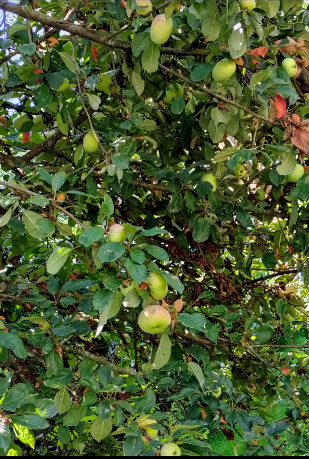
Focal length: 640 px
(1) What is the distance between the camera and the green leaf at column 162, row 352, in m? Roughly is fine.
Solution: Around 1.38 m
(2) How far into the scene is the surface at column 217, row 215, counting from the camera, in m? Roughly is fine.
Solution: Around 1.88 m
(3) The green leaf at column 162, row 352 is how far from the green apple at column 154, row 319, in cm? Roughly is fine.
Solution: Around 11 cm
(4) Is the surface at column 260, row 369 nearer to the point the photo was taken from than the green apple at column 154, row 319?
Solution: No
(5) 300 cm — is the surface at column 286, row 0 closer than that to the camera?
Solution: Yes
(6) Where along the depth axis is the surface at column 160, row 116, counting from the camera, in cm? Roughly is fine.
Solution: Around 204 cm
